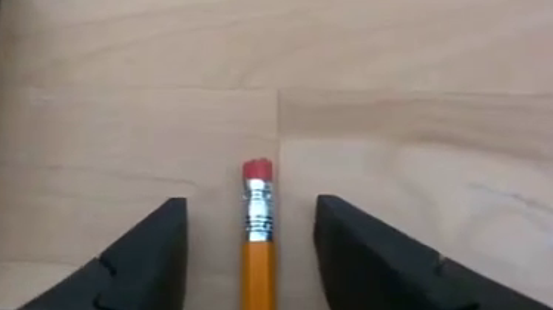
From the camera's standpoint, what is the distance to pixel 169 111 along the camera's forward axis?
0.375 ft

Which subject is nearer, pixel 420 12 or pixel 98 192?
pixel 98 192

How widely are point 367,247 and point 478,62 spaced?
65 millimetres

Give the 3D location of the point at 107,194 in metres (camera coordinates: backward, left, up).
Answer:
(-0.107, 0.039, -0.009)

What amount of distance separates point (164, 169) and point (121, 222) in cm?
1.6

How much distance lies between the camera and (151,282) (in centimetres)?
6.6

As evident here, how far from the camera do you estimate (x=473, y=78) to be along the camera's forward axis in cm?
12.2

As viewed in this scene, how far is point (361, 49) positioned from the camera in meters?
0.12

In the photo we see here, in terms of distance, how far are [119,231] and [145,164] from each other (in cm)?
1.6

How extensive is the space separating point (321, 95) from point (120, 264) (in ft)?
0.22

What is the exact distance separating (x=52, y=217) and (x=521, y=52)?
11.9 centimetres

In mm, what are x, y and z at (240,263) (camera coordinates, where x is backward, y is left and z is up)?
(-105, 8, -23)

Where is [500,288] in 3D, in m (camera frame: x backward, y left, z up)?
(-0.070, -0.030, -0.018)

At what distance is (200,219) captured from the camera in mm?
107

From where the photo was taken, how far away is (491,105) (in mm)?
120

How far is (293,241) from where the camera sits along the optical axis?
107 millimetres

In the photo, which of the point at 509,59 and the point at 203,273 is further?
the point at 509,59

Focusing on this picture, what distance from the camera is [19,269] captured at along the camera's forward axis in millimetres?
100

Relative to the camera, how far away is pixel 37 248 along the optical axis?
4.01 inches

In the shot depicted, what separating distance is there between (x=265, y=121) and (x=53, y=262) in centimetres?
5.8
